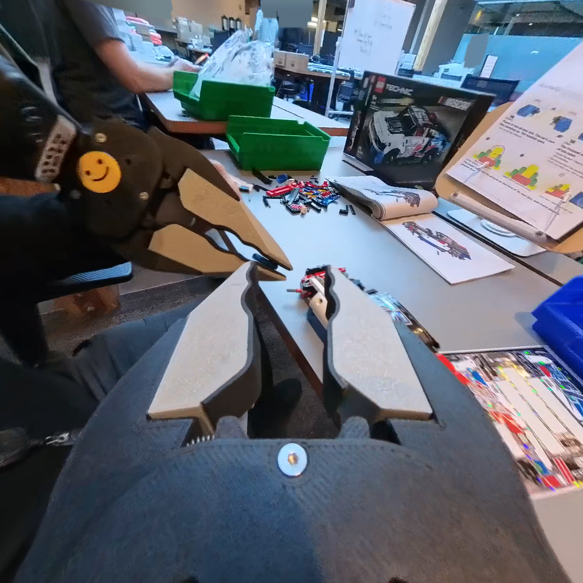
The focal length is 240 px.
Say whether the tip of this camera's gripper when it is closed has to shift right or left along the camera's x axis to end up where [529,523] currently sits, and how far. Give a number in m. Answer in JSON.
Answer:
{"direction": "right", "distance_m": 0.044}

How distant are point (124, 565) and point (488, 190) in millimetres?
779

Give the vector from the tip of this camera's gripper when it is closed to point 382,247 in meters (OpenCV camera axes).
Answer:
(0.200, -0.082, 0.383)

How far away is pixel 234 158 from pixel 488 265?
776mm

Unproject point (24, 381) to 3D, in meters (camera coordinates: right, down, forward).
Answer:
(-0.260, 0.088, 0.238)

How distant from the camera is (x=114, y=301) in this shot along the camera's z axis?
1.117 m

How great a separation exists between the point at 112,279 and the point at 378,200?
1.896 ft

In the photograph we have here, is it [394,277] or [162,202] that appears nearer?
[162,202]

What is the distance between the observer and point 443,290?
455 mm

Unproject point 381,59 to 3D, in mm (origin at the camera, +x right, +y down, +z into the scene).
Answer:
(1076, -2784, 2933)

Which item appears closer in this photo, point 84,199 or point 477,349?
point 84,199

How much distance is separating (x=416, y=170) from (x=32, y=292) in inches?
36.71

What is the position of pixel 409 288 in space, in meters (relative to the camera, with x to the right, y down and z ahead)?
(0.216, -0.006, 0.447)

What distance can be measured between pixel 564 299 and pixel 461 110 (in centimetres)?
53.0

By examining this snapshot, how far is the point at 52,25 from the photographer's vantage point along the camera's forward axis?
2.946 feet

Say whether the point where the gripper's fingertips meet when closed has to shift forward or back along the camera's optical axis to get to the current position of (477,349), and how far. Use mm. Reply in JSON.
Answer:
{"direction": "forward", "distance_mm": 208}

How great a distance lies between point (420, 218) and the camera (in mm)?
652

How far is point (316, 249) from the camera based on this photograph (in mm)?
498

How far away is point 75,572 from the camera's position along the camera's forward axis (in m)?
0.037

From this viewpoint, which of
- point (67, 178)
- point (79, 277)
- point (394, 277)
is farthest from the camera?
point (394, 277)

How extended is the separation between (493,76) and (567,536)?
263.91 inches

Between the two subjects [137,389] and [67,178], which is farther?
[67,178]

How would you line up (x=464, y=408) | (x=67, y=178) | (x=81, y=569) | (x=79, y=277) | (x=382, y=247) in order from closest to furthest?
(x=81, y=569), (x=464, y=408), (x=67, y=178), (x=79, y=277), (x=382, y=247)

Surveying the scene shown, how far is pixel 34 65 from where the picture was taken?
1079 millimetres

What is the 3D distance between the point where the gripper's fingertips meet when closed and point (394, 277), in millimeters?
364

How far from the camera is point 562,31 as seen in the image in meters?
4.090

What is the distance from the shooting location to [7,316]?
12.18 inches
